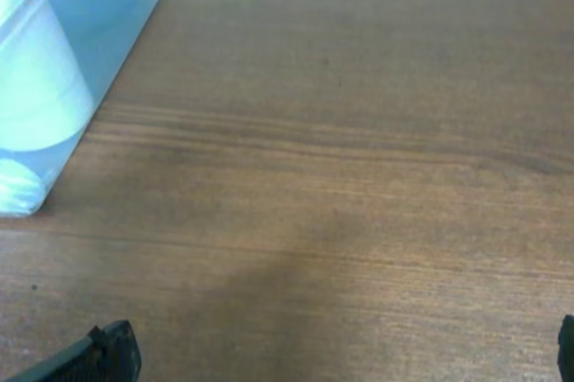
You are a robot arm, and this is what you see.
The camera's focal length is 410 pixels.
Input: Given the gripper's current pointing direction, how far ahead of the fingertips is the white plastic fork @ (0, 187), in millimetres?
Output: 123 millimetres
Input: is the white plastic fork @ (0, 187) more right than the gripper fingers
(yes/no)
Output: No
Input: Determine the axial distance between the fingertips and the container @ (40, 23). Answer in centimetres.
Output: 15.9 centimetres
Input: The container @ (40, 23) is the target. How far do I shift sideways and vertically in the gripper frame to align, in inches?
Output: 6.2 inches to the left, then 2.5 inches up
